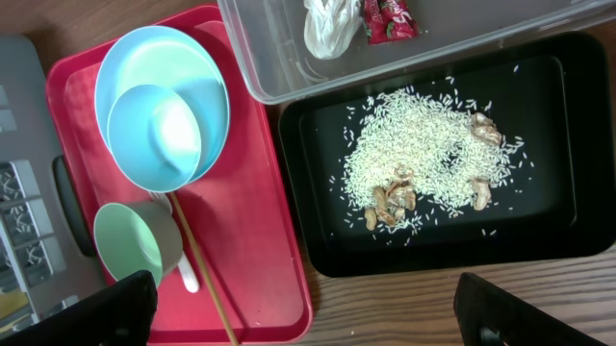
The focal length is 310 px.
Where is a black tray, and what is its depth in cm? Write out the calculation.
Pixel: (551, 97)
Endpoints: (440, 66), (457, 265)
Apparent size = √((457 − 440)² + (265 − 66)²) = 200 px
Real size ≈ 19.6 cm
Depth = focal length × real size / apparent size = 310 × 19.6 / 200 = 30.4 cm
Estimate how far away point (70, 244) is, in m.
0.418
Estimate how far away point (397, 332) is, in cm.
36.0
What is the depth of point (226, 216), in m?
0.389
